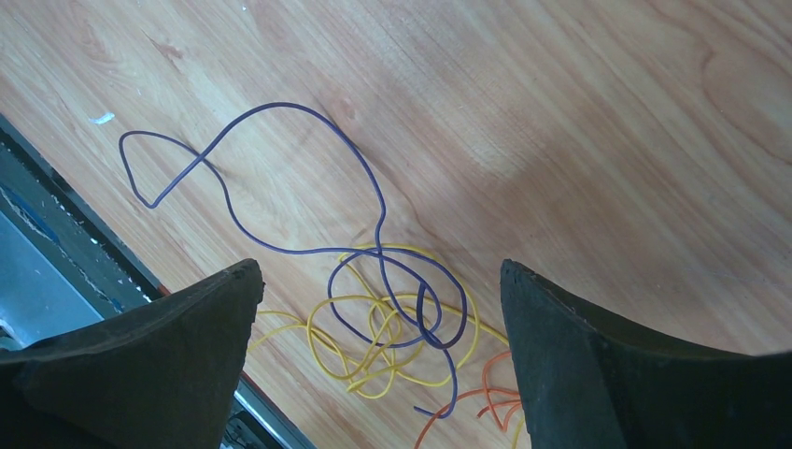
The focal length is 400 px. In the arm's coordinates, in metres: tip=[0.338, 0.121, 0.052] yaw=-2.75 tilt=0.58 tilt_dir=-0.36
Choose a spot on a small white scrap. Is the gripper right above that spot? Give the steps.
Small white scrap: at (108, 116)
Spot straight below the gripper: (418, 223)
Gap right in the image ≈ -0.225 m
Gap up in the image ≈ 0.026 m
Image right, in the arm's axes = (cos(yaw), sin(yaw)) = (cos(-2.75), sin(-2.75)) = (-0.924, -0.382)
Image up, in the arm's axes = (-sin(yaw), cos(yaw)) = (0.382, -0.924)
Move = gap right · image right + gap up · image up = -0.225 · (-0.924, -0.382) + 0.026 · (0.382, -0.924) = (0.218, 0.062) m
New position = tip + move = (0.338, 0.121) + (0.218, 0.062) = (0.556, 0.183) m
Length of the move = √(0.218² + 0.062²) = 0.227 m
Lined up (within 0.02 m)? 0.227 ≥ 0.02, so no
